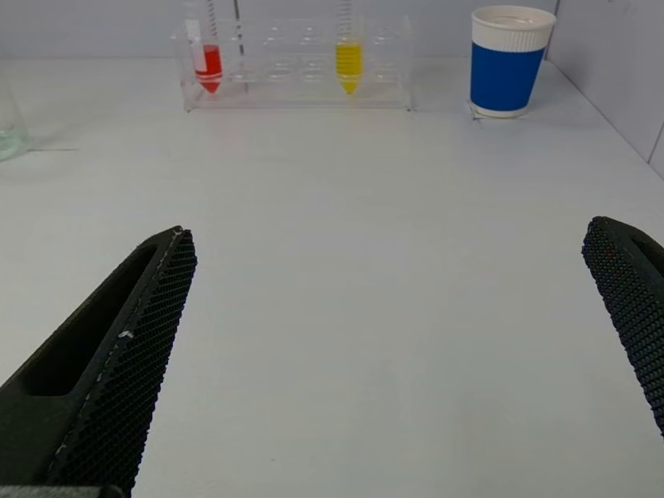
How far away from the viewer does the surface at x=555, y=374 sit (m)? The surface at x=555, y=374 sits about 0.260 meters away.
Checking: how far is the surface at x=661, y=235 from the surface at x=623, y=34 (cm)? I get 23.5 centimeters.
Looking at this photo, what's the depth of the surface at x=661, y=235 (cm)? Close to 35.5 centimeters.
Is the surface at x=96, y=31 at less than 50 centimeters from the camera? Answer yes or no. No
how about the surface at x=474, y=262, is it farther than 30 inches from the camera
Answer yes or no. No
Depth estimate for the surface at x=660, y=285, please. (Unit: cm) Looks like 9.3 centimeters.
